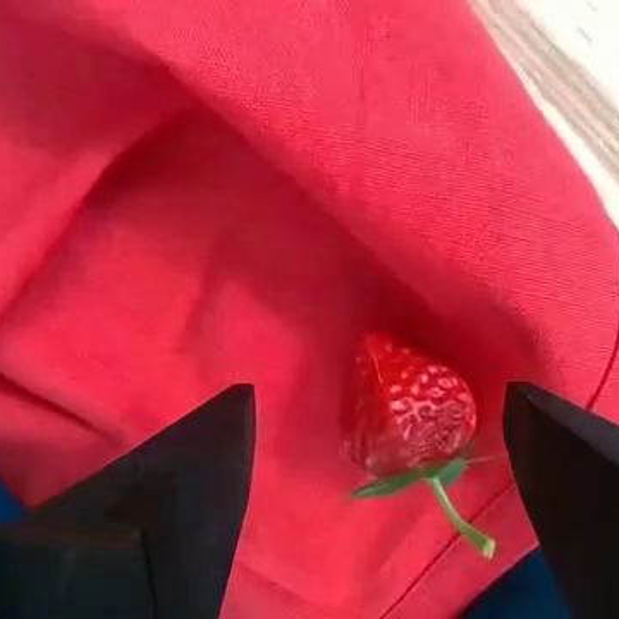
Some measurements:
- Should a centred tool travel away from or towards the right side of the frame to grab the red cloth seen at 122,195?
- Away from.
- Which way, right or left, should the robot turn its wrist to bring the red cloth seen at 122,195 to the middle of the picture?
- Left.
